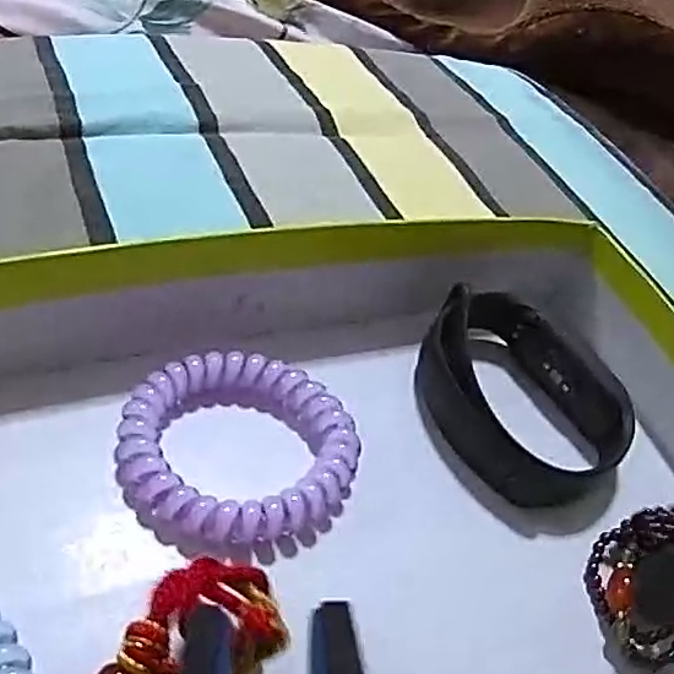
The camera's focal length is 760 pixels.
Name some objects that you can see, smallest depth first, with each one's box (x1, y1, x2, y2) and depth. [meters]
purple coil hair tie: [115, 350, 360, 548], 0.156 m
black fitness wristband: [415, 284, 636, 509], 0.196 m

